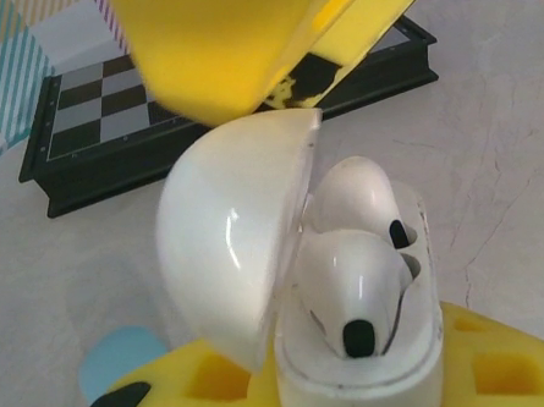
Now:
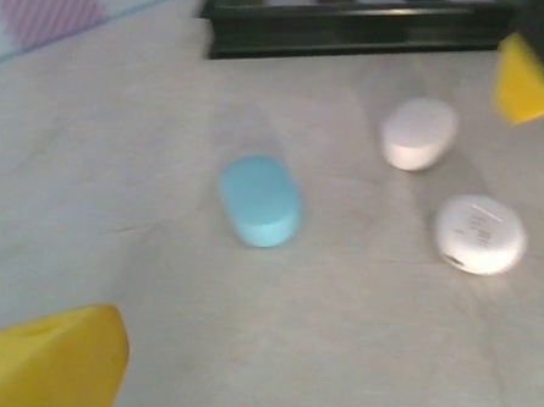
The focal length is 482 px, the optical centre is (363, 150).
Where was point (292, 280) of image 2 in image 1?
out of view
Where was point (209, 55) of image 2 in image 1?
[51, 214]
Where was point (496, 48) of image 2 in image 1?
[351, 108]
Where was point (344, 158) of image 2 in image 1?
hidden
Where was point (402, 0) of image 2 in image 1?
hidden
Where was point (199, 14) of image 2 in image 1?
[23, 177]
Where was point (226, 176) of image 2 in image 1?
[90, 368]
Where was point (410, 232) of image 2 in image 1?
hidden
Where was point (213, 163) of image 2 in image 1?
[79, 346]
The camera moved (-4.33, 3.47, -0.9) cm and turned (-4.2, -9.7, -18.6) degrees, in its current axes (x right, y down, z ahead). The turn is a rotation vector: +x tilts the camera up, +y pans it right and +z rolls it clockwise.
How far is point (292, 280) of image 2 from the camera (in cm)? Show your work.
Match in image 1: out of view, so can't triangulate
Depth ≈ 26.1 cm
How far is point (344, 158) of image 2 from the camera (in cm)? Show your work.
Match in image 1: hidden, so can't triangulate
Depth ≈ 33.3 cm
